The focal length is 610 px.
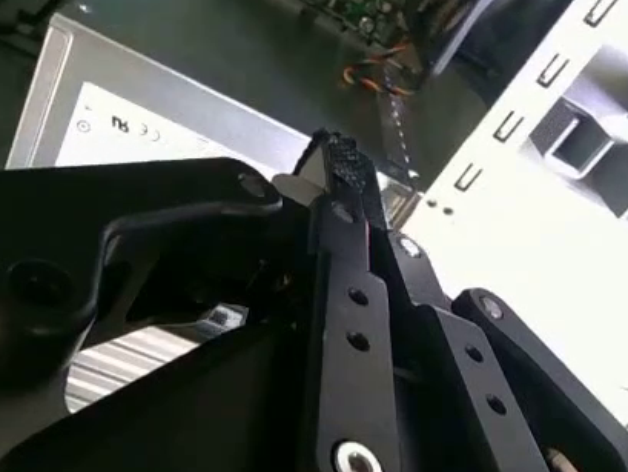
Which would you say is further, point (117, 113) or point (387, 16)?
point (387, 16)

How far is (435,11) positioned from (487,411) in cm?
18.7

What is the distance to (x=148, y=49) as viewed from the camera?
20.6cm

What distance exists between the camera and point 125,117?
0.21 meters

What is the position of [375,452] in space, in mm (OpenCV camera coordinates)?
(7, 23, 67)

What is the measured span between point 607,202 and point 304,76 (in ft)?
0.76

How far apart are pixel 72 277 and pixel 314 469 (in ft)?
0.12

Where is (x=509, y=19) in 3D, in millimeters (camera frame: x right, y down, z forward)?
(64, -71, 193)

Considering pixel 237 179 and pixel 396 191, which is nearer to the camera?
pixel 237 179

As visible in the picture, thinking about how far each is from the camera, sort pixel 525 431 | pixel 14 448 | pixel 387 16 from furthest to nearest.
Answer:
pixel 387 16 > pixel 525 431 > pixel 14 448

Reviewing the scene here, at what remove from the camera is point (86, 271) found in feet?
0.24

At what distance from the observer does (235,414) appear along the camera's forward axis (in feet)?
0.24

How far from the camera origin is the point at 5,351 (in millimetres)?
65

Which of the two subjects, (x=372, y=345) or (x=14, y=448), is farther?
(x=372, y=345)

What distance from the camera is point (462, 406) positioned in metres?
0.08

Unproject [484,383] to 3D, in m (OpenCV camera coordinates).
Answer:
(0.024, 0.021, 0.086)

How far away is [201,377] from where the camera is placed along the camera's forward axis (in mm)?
75

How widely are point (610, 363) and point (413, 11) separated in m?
0.38

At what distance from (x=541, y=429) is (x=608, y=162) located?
0.34 metres

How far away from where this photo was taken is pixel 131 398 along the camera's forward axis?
0.225 feet

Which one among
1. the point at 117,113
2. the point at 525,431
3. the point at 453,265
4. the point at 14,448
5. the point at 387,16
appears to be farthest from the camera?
the point at 453,265

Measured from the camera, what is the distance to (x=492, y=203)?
1.354ft

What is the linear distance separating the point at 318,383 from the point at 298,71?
0.697ft
